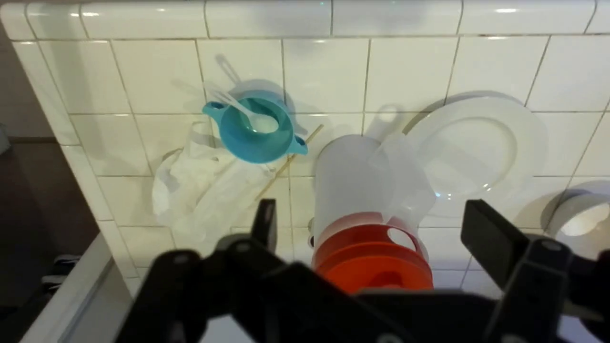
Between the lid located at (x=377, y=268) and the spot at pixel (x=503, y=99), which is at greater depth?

The spot at pixel (x=503, y=99).

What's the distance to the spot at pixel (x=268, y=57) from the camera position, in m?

0.463 m.

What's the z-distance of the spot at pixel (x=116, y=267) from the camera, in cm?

89.8 cm.

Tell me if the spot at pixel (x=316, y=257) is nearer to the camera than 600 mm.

Yes.

